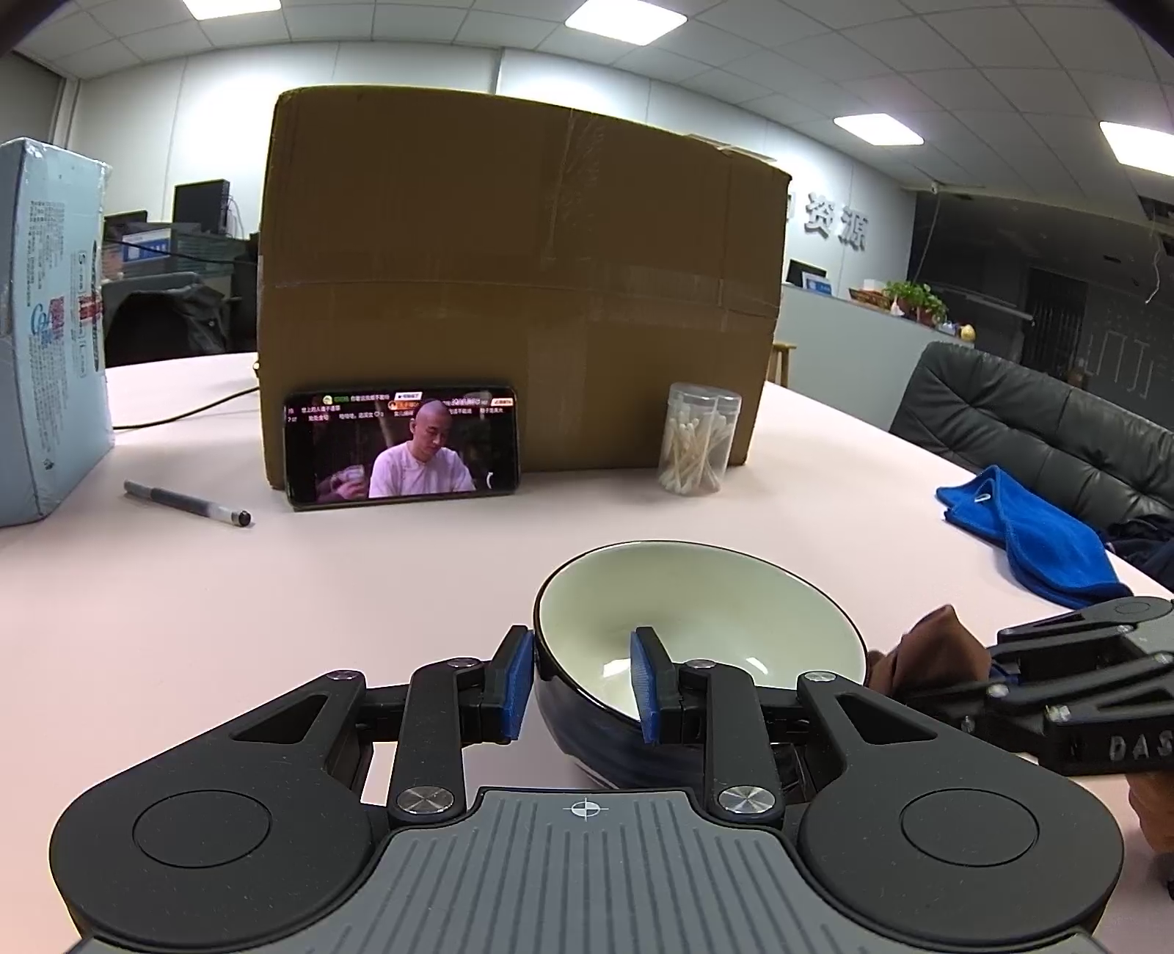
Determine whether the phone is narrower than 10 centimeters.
yes
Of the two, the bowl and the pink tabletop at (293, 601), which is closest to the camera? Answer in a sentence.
The bowl and the pink tabletop differ in depth, and the closer of them is the bowl.
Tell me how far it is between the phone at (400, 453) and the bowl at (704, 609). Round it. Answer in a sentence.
The direct distance between the phone and the bowl works out to 24 centimeters.
